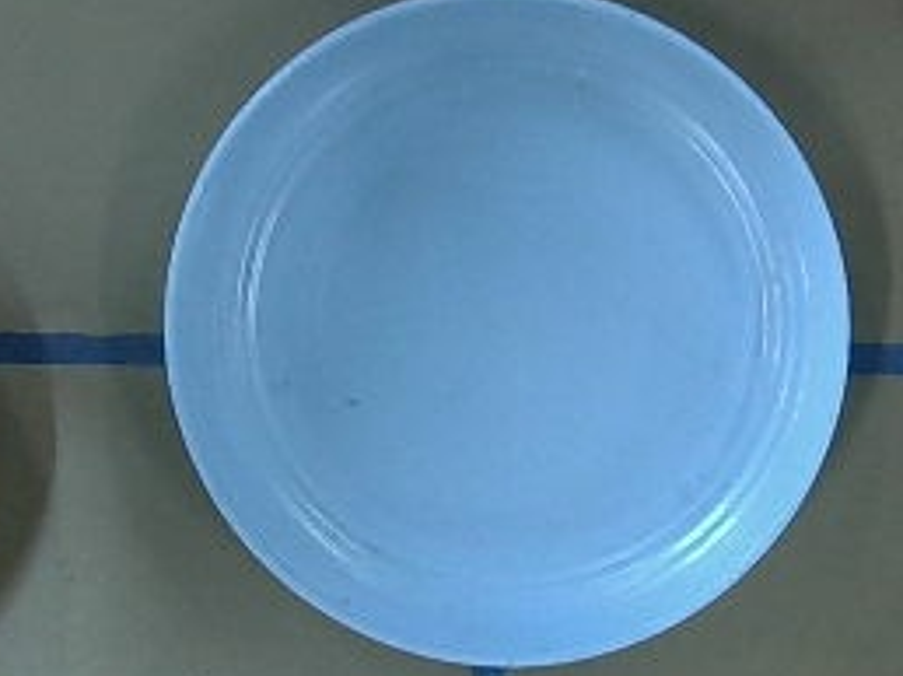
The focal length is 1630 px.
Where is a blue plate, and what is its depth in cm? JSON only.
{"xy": [509, 313], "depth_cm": 49.6}
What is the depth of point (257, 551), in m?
0.489
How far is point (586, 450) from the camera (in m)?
0.502
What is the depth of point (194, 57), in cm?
49.2
